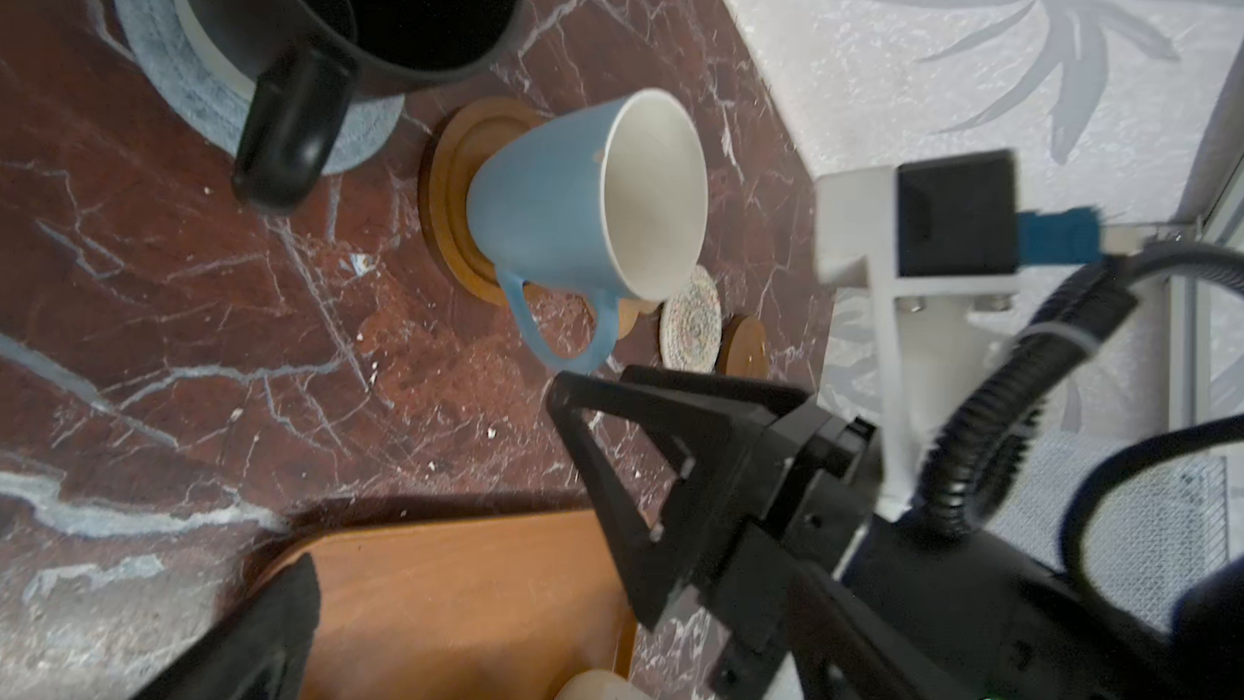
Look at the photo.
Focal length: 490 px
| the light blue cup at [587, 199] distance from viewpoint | 0.190m |
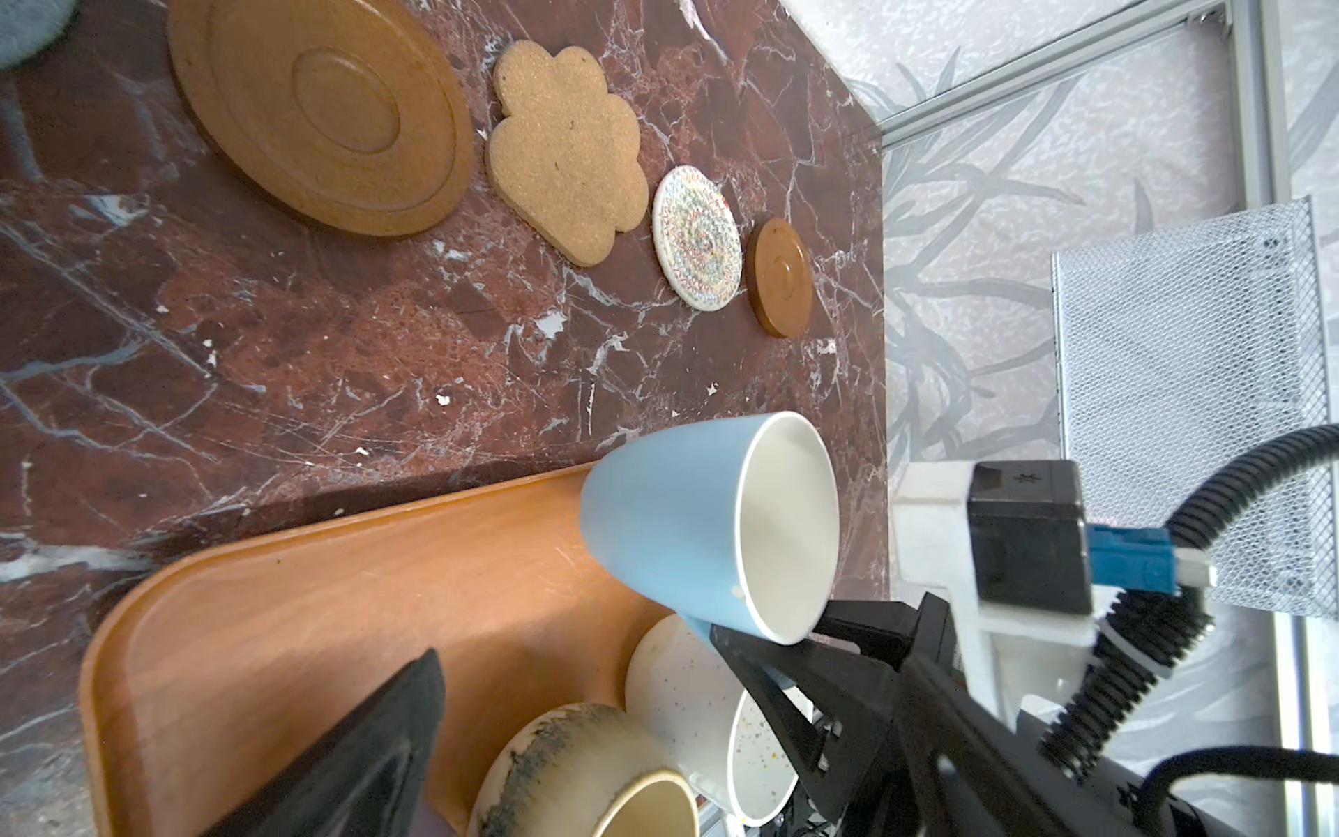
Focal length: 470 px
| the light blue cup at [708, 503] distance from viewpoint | 0.170m |
